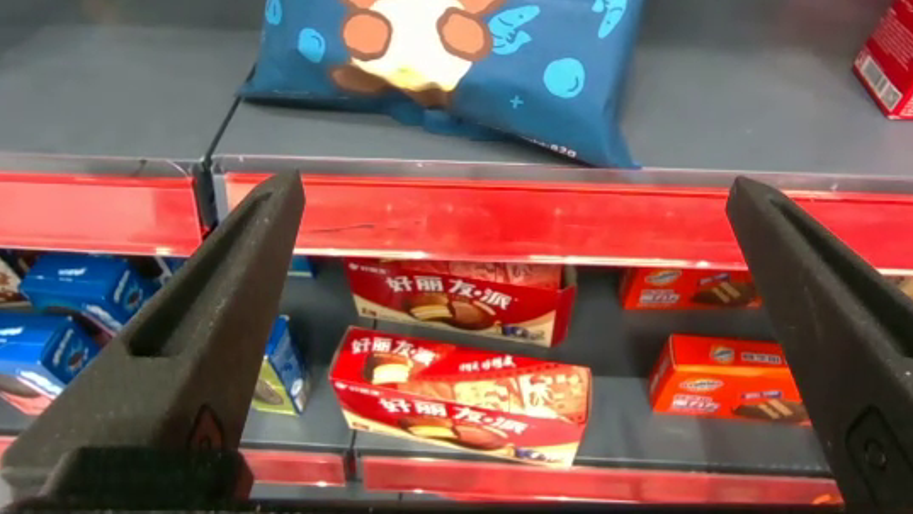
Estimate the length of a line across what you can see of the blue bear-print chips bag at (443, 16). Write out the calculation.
Actual size ≈ 15.4 cm
Endpoints: (267, 1), (634, 34)
Size in the image = √((634 - 267)² + (34 - 1)²) = 368 px
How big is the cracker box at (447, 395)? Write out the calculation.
Actual size ≈ 22.5 cm
Endpoints: (330, 375), (585, 420)
Size in the image = √((585 - 330)² + (420 - 375)²) = 259 px
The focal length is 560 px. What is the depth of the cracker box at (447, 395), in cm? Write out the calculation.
Depth = focal length × actual size / size in the image = 560 × 22.5 / 259 = 48.6 cm
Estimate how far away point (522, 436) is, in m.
0.50
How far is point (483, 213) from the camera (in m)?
0.25
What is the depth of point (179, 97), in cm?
28.9
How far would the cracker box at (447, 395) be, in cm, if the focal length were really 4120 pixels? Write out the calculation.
Depth = focal length × actual size / size in the image = 4120 × 22.5 / 259 = 357.9 cm
